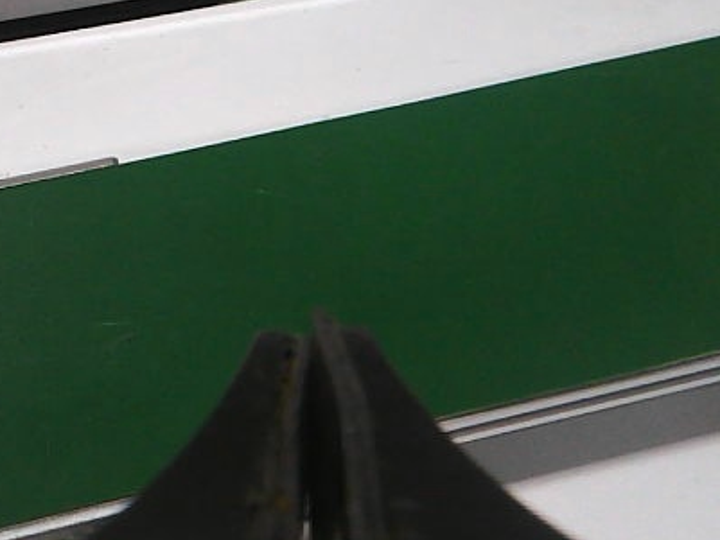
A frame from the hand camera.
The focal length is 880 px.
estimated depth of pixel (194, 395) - 0.317 metres
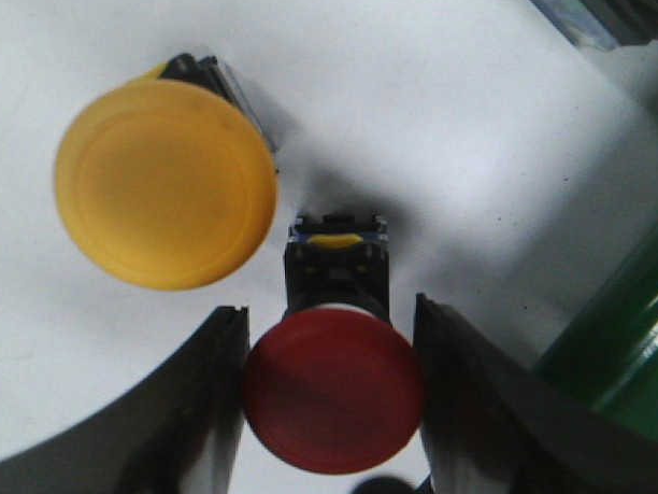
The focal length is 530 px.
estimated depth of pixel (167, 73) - 0.120 metres
